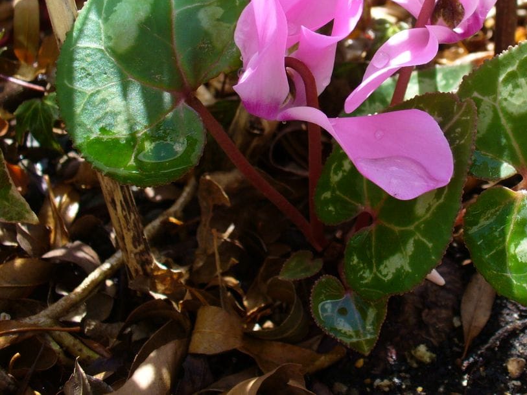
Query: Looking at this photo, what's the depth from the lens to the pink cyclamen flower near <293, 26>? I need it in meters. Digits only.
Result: 0.193
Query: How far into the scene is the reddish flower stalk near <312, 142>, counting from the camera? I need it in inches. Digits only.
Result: 8.2
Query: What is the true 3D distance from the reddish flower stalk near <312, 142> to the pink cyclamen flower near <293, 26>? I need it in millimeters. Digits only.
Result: 25
